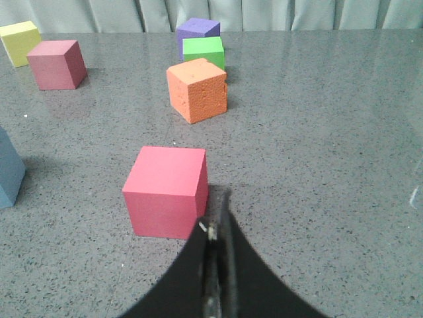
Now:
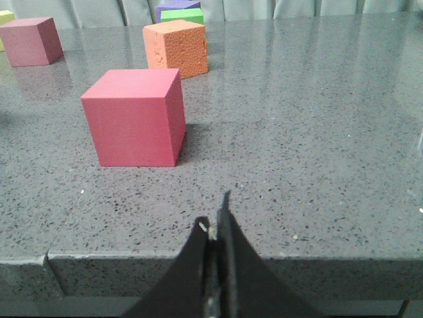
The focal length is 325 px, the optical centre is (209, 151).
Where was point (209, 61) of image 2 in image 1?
[227, 96]
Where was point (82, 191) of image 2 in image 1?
[122, 265]
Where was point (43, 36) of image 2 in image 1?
[69, 63]
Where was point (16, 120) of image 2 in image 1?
[54, 169]
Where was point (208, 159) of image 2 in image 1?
hidden
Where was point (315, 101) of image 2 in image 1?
[327, 161]
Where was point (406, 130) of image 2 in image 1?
[406, 208]
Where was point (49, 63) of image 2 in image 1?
[75, 87]
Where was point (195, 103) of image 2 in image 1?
[216, 155]
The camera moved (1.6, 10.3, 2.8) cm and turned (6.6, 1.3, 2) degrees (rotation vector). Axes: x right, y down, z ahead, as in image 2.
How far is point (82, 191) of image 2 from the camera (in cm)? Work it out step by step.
In image 1: (122, 265)
Lens distortion: small
Without the rotation = (122, 265) rotated by (-6.6, -1.3, -2) degrees = (114, 313)
Disparity in y = 313 − 191 = 122 px
Pixels from centre = 313 − 151 = 162 px
Depth = (focal length × move down − pixels from centre × move ahead) / disparity = (325 × 10.3 − 162 × 2.8) / 122 = (3347.5 − 453.6) / 122 = 2893.9 / 122 = 23.7 cm
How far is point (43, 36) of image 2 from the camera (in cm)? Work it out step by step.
In image 1: (69, 63)
Lens distortion: small
Without the rotation = (69, 63) rotated by (-6.6, -1.3, -2) degrees = (61, 106)
Disparity in y = 106 − 36 = 70 px
Pixels from centre = 106 − 151 = -45 px
Depth = (focal length × move down − pixels from centre × move ahead) / disparity = (325 × 10.3 − (-45) × 2.8) / 70 = (3347.5 − (-126)) / 70 = 3473.5 / 70 = 49.6 cm
